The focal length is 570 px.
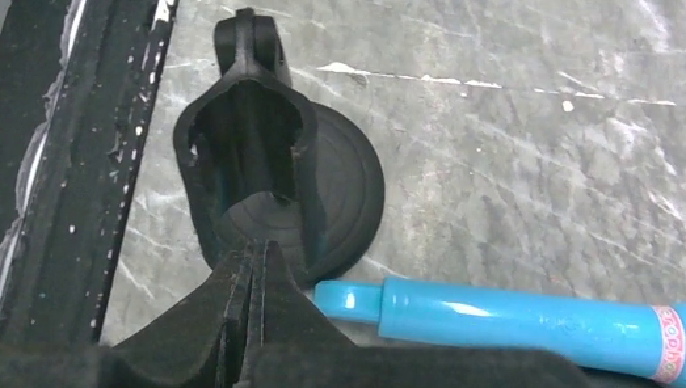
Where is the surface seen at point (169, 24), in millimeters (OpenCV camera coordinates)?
(-118, -115, 373)

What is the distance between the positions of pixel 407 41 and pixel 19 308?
0.29 metres

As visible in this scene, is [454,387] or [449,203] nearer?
[454,387]

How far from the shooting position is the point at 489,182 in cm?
34.6

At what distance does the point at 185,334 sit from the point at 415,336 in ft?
0.76

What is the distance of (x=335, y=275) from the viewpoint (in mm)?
322

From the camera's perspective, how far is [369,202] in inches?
12.91

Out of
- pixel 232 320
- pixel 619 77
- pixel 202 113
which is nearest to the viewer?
pixel 232 320

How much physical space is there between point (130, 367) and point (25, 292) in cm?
33.4

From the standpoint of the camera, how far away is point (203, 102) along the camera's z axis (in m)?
0.15

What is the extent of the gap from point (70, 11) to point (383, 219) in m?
0.26

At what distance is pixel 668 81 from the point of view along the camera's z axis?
36.4 cm

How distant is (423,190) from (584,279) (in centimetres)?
10.0

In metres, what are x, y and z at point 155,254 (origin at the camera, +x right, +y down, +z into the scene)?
(-0.113, 0.037, 0.332)

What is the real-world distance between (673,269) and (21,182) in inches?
15.17

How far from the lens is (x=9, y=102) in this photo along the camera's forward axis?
35.1cm

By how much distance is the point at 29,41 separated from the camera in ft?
1.19

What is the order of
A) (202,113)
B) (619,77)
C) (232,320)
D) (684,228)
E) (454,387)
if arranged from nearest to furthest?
(454,387), (232,320), (202,113), (684,228), (619,77)

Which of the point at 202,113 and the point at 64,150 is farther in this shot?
the point at 64,150

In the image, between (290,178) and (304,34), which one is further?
(304,34)

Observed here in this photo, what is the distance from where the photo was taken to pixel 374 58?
14.44 inches

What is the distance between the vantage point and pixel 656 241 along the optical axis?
1.108 feet

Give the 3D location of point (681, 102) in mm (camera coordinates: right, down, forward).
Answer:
(199, -54, 360)
